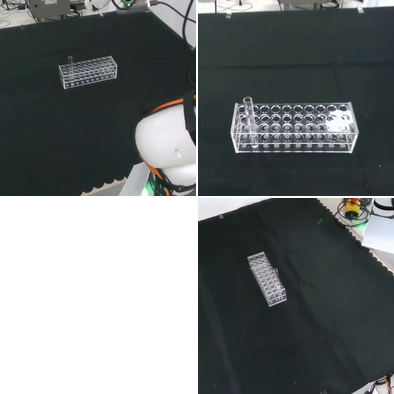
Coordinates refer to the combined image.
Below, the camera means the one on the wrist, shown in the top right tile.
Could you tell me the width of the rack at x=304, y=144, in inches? 4.0 in
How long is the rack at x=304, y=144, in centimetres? 24.7 cm
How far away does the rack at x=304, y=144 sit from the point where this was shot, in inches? 21.9 in
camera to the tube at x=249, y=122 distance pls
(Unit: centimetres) 49.2 cm
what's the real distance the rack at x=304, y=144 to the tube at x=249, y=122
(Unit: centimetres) 14.3 cm
